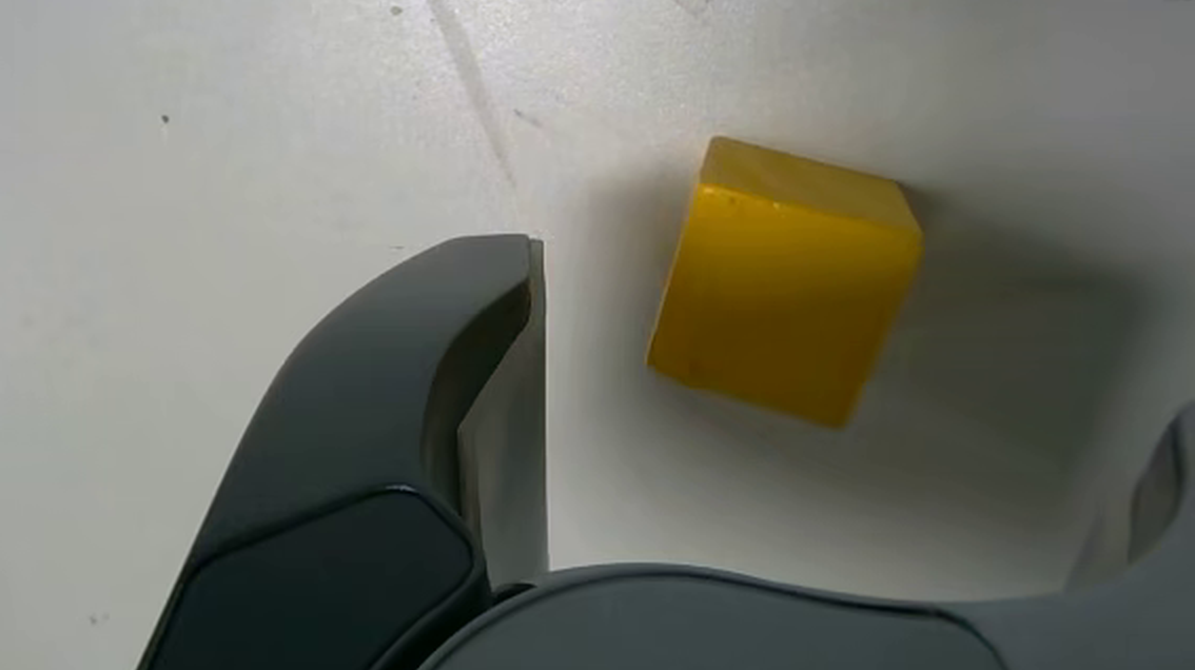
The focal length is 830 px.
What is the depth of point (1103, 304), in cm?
16.6
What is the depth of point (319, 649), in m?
0.064
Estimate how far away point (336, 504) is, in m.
0.076
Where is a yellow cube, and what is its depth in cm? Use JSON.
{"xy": [799, 251], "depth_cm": 14.3}
